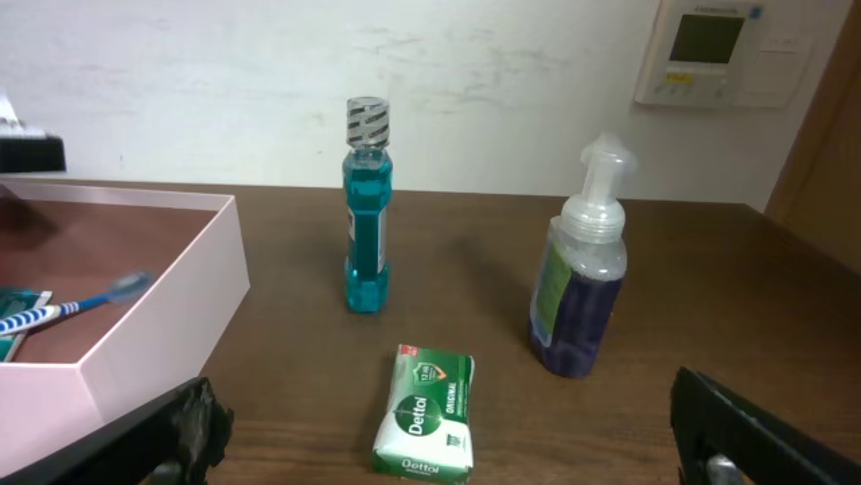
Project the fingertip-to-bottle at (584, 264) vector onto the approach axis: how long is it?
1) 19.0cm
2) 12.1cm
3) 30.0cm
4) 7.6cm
1

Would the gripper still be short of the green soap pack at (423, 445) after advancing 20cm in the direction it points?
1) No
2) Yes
1

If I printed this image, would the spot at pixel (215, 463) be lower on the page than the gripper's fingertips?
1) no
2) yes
2

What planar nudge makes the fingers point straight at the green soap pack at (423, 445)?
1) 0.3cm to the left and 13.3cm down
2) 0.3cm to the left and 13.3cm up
1

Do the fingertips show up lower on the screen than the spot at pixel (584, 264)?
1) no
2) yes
2

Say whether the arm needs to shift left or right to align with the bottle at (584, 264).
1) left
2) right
2

